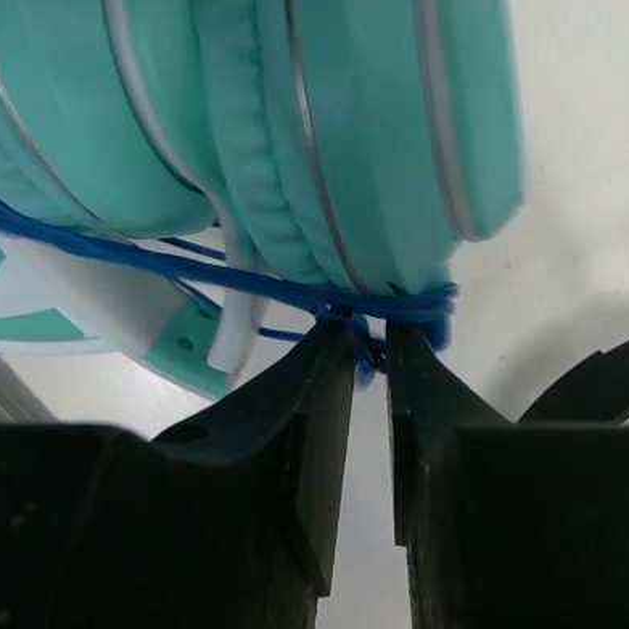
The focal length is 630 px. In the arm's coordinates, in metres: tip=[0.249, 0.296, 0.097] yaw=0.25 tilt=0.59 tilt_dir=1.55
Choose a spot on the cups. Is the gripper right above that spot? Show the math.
Cups: at (349, 68)
Going straight down, the gripper lands at: (368, 319)
Error right in the image ≈ -0.007 m
Error up in the image ≈ 0.058 m
Image right, in the arm's axes = (cos(yaw), sin(yaw)) = (cos(0.25), sin(0.25)) = (0.969, 0.247)
Image up, in the arm's axes = (-sin(yaw), cos(yaw)) = (-0.247, 0.969)
Move = error right × image right + error up × image up = -0.007 × (0.969, 0.247) + 0.058 × (-0.247, 0.969) = (-0.021, 0.054) m
Target = tip + move = (0.249, 0.296) + (-0.021, 0.054) = (0.228, 0.350) m
Length of the move = √((-0.021)² + 0.054²) = 0.058 m
Lined up (within 0.02 m)? 0.058 ≥ 0.02, so no
